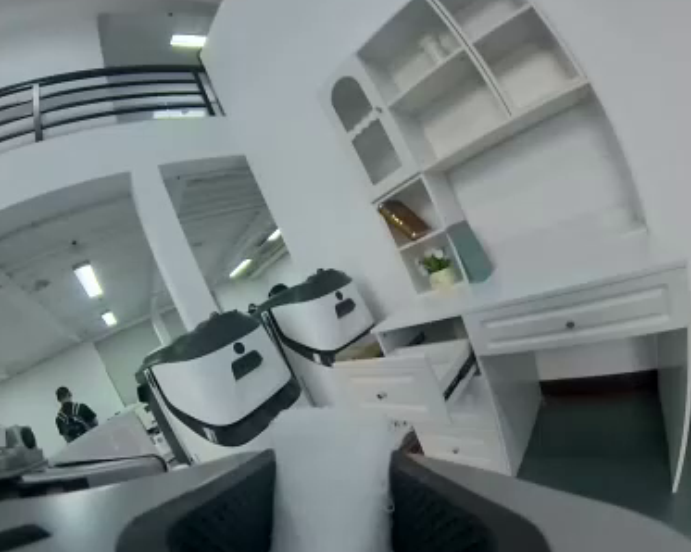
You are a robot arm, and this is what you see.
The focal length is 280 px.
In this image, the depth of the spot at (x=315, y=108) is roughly 67 in.
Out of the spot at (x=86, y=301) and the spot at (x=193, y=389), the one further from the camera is the spot at (x=86, y=301).
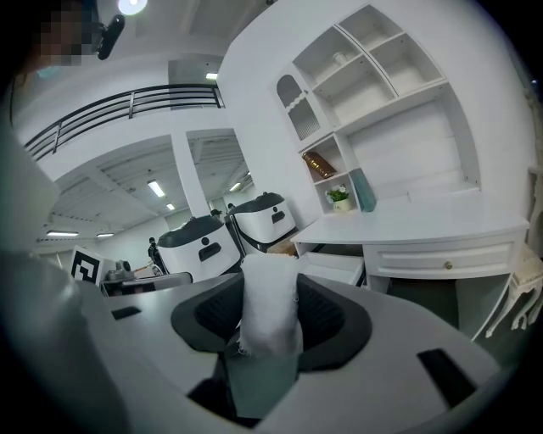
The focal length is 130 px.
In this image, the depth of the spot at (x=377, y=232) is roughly 16 in.
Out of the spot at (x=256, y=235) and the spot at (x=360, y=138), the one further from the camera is the spot at (x=256, y=235).
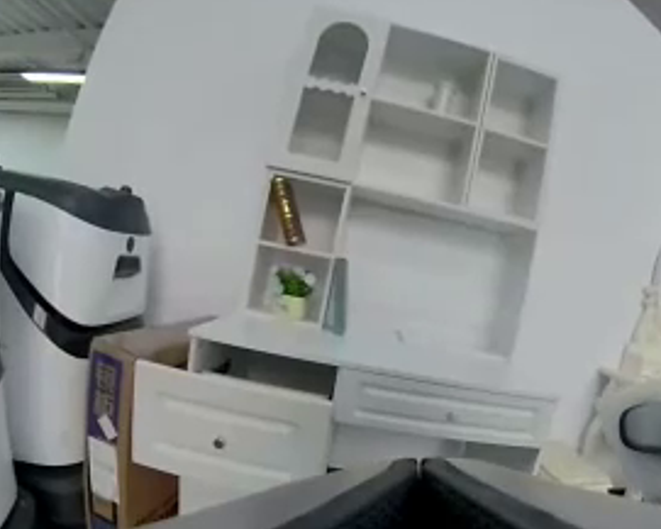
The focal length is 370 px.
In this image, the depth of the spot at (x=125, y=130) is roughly 63 in.
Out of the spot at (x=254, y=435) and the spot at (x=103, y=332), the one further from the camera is the spot at (x=103, y=332).
